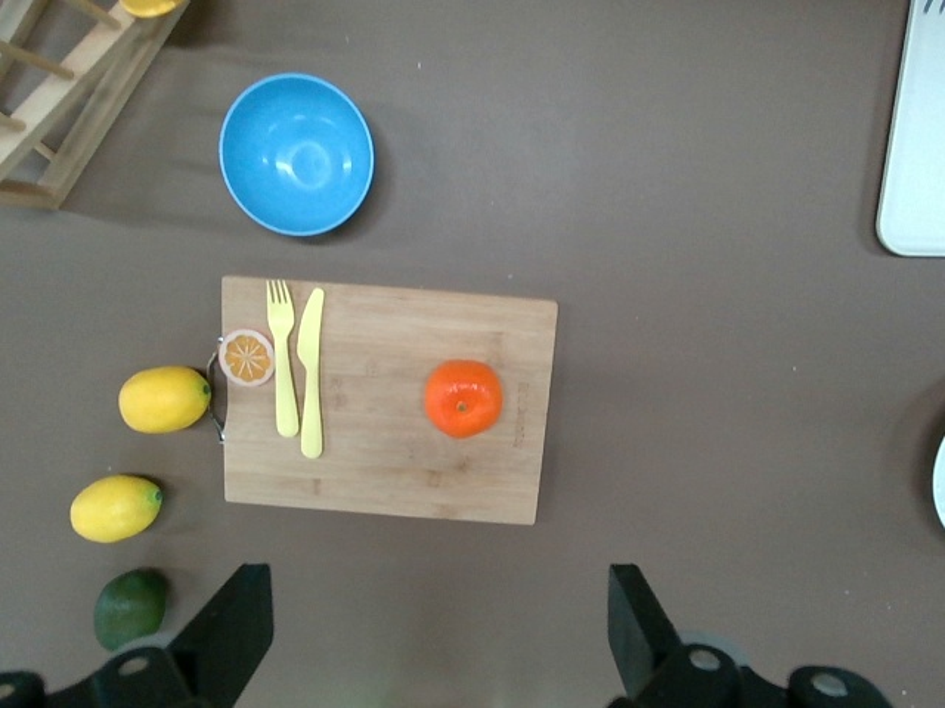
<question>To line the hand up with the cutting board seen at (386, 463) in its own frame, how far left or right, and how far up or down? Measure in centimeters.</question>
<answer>Move 8.5 cm left and 8.2 cm down.</answer>
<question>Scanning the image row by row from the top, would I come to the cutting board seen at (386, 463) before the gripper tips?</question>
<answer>Yes.</answer>
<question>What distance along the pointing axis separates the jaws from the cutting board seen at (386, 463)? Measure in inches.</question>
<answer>That'd be 16.6 in.</answer>
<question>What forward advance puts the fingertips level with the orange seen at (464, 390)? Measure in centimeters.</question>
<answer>It's 35.5 cm.</answer>
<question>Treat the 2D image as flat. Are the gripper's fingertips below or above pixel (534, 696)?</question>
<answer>In the 2D image, the gripper's fingertips are above pixel (534, 696).</answer>
